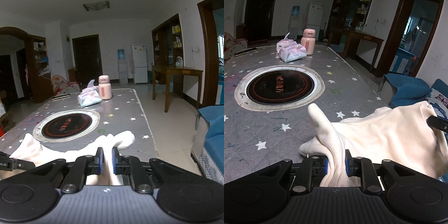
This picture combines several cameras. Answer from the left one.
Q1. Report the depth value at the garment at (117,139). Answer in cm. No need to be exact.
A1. 16 cm

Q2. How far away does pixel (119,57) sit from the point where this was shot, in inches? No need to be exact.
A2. 175 in

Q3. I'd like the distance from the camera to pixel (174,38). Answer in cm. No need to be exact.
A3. 271 cm

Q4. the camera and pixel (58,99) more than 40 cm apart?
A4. yes

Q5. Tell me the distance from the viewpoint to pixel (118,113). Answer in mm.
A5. 589 mm

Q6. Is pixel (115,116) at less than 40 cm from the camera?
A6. no

